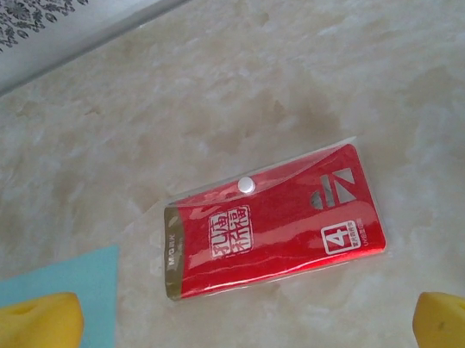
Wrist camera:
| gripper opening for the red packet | 8.0 cm |
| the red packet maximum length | 16.3 cm |
